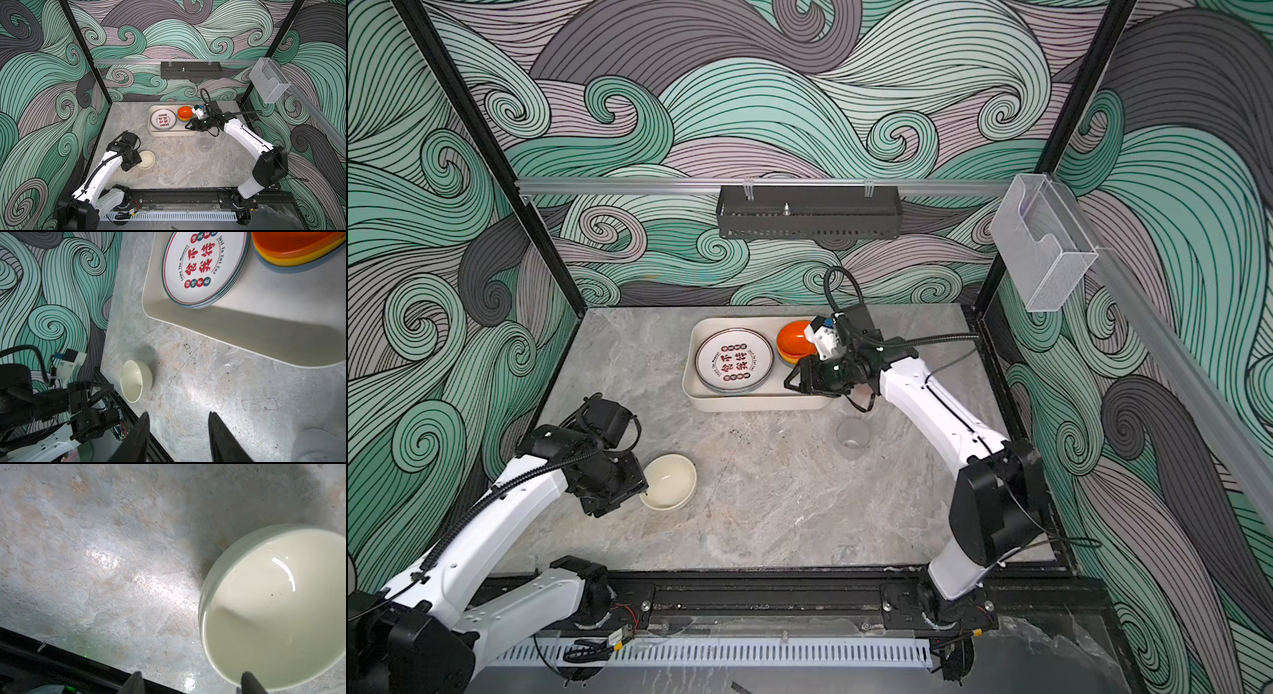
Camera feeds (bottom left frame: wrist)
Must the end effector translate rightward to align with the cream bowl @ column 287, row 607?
yes
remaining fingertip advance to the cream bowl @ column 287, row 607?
80 mm
